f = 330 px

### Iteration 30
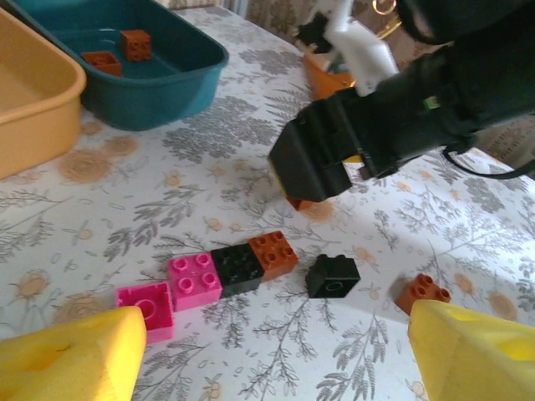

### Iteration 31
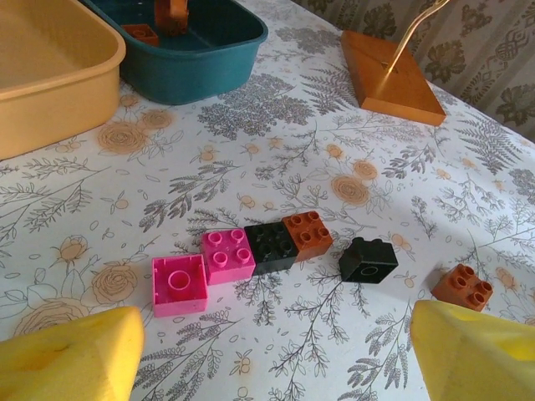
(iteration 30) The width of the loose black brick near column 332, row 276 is 4.2 cm.
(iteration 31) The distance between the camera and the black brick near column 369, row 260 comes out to 23.2 cm.
